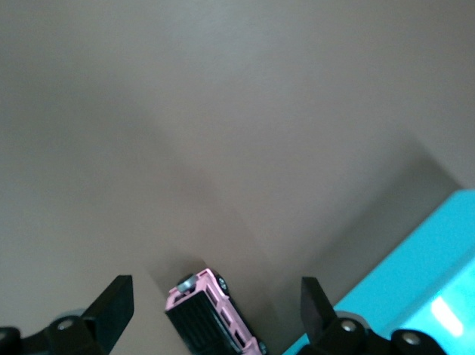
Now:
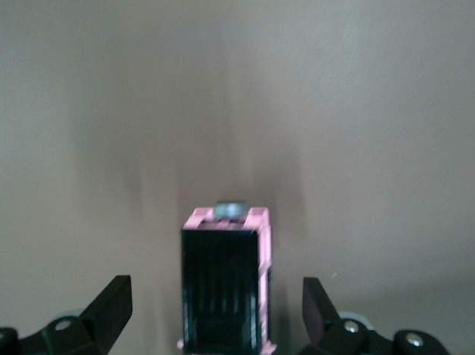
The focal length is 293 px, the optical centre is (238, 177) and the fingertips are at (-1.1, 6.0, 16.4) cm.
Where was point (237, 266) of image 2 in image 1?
[203, 314]
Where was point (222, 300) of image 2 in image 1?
[206, 335]
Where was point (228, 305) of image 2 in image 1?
[211, 336]
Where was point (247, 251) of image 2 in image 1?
[202, 304]
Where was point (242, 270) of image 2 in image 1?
[206, 315]
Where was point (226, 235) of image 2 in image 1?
[189, 301]
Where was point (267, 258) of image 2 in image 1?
[222, 295]
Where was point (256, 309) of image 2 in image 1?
[226, 330]
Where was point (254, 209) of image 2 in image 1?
[200, 274]
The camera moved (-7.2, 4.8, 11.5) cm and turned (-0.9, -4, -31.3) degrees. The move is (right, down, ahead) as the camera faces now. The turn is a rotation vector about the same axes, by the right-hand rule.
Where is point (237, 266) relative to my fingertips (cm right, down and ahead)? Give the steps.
Match in image 1: (203, 314)
Lens distortion: small
Corrected for the turn = (203, 314) rotated by (0.9, 4, 31.3) degrees = (159, 275)
Shift in x = 159 − 237 = -78 px
Pixels from centre = 159 − 238 = -79 px
Depth = (focal length × move right − pixels from centre × move ahead) ÷ shift = (293 × (-7.2) − (-79) × 11.5) ÷ (-78) = (-2109.6 − (-908.5)) ÷ (-78) = -1201.1 ÷ (-78) = 15.4 cm
Right of the camera = (x − centre x) × depth ÷ focal length = (237 − 238) × 15.4 ÷ 293 = -0.1 cm
Down from the camera = (y − centre y) × depth ÷ focal length = (266 − 177) × 15.4 ÷ 293 = 4.7 cm
Offset = (right, down, depth) − fingertips = (-0.1, 4.7, 15.4) − (-1.1, 6.0, 16.4) = (1.0, -1.3, -1.0) cm
Would the fingertips close on that exact spot? maybe
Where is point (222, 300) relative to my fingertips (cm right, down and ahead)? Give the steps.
Match in image 1: (206, 335)
Lens distortion: small
Corrected for the turn = (206, 335) rotated by (0.9, 4, 31.3) degrees = (151, 294)
Shift in x = 151 − 222 = -71 px
Pixels from centre = 151 − 238 = -87 px
Depth = (focal length × move right − pixels from centre × move ahead) ÷ shift = (293 × (-7.2) − (-87) × 11.5) ÷ (-71) = (-2109.6 − (-1000.5)) ÷ (-71) = -1109.1 ÷ (-71) = 15.6 cm
Right of the camera = (x − centre x) × depth ÷ focal length = (222 − 238) × 15.6 ÷ 293 = -0.9 cm
Down from the camera = (y − centre y) × depth ÷ focal length = (300 − 177) × 15.6 ÷ 293 = 6.5 cm
Offset = (right, down, depth) − fingertips = (-0.9, 6.5, 15.6) − (-1.1, 6.0, 16.4) = (0.2, 0.5, -0.8) cm
Would the fingertips close on that exact spot? yes
